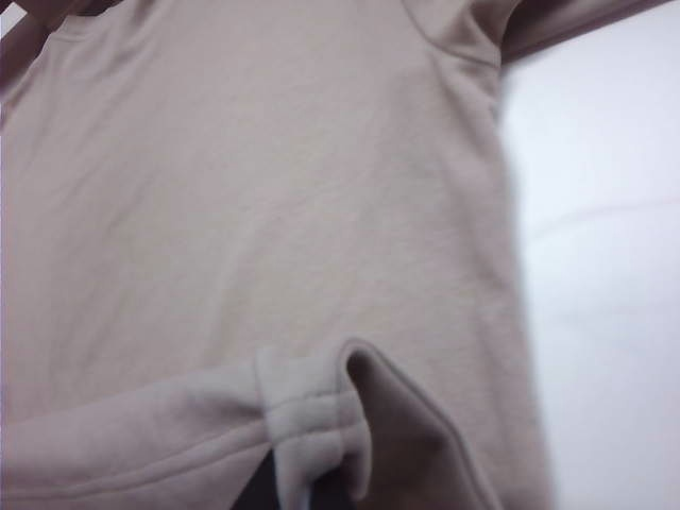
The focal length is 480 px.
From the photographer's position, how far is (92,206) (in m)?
0.349

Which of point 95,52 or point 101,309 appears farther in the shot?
point 95,52

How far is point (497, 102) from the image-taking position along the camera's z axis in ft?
0.623

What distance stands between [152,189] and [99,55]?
0.187 metres

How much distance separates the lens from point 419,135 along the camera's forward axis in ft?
0.660

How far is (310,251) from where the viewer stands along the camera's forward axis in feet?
0.728

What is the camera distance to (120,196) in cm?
33.2

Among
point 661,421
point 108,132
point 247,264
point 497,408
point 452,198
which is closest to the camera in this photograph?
point 661,421

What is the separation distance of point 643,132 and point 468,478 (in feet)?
0.401

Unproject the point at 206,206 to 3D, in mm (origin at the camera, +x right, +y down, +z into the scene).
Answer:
(-79, -27, 275)

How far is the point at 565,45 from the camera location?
18.2 cm

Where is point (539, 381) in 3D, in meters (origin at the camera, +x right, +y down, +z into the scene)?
(0.062, 0.041, 0.155)

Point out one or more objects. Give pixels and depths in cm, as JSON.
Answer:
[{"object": "bunched hem", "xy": [309, 426], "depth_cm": 8.4}]

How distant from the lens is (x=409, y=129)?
8.09 inches

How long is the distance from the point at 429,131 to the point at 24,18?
0.605 m

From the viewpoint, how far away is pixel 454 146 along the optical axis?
0.623 feet

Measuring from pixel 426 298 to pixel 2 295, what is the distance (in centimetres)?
37.3

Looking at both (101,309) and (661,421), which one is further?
(101,309)
